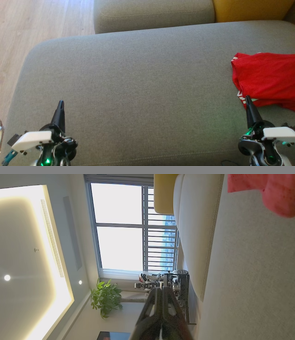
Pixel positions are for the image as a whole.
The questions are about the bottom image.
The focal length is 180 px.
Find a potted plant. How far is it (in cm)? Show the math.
Location: (106, 297)
Edges: (94, 309), (117, 286)
Size in pixels = √((117 - 94)² + (309 - 286)²) = 33 px
Physical size ≈ 72.5 cm
Depth = focal length × physical size / size in pixels = 180 × 72.5 / 33 = 395.5 cm
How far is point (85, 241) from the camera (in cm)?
407.8
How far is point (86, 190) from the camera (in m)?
3.603
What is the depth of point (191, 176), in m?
1.036
